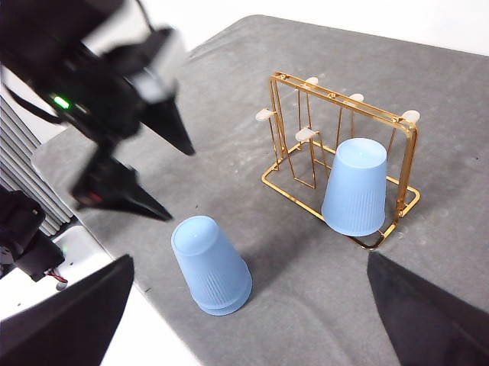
Q: Work out where to send the fingers, relative to themselves, to reach the ribbed blue cup at (216, 274). Measure in metres. Roughly is fine.
A: Left by 0.04 m, down by 0.18 m, forward by 0.24 m
